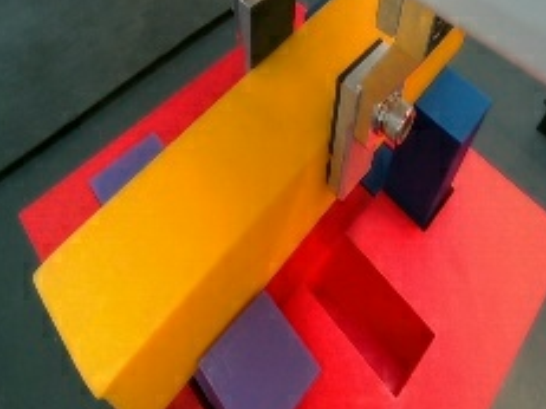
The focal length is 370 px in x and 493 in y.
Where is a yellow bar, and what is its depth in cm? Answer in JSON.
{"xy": [138, 294], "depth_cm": 9.8}
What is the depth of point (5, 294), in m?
0.248
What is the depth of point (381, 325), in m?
0.219
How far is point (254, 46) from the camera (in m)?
0.132
